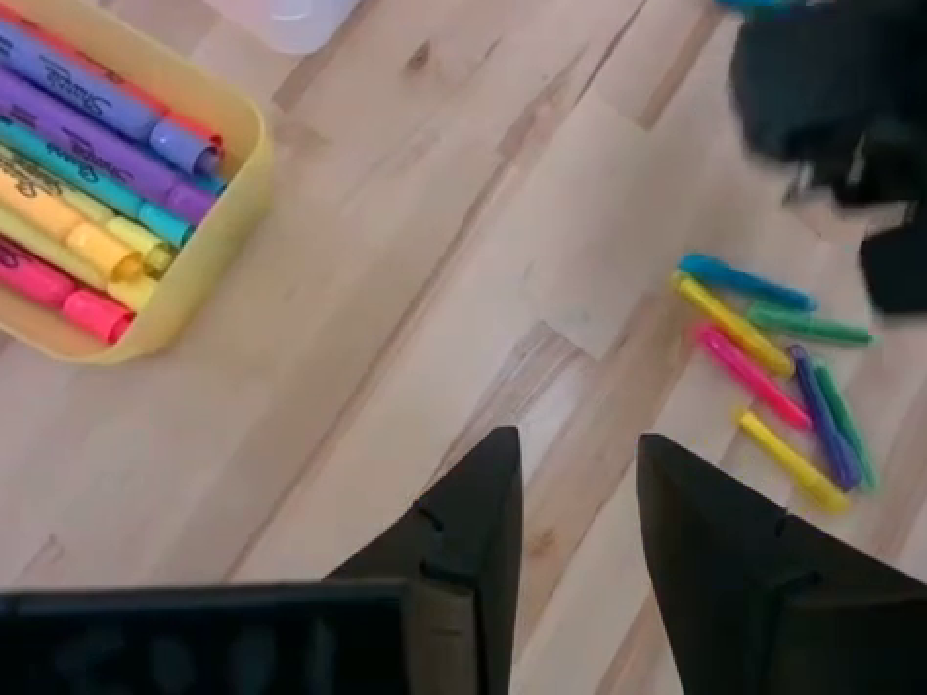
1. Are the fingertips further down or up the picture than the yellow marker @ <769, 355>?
down
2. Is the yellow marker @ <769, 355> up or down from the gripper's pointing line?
down
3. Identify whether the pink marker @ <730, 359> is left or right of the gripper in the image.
right
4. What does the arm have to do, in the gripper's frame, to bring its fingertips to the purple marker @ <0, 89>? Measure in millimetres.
left 239, up 68, forward 195
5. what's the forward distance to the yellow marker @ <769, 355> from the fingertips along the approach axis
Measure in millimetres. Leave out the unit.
236
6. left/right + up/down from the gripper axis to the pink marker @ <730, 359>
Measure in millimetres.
right 100, down 70
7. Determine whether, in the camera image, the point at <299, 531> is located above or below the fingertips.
below
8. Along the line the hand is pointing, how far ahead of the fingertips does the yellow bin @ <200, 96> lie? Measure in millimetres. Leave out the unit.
193
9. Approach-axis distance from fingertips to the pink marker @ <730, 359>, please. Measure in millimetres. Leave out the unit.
232
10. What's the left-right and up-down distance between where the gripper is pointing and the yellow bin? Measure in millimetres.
left 152, up 65
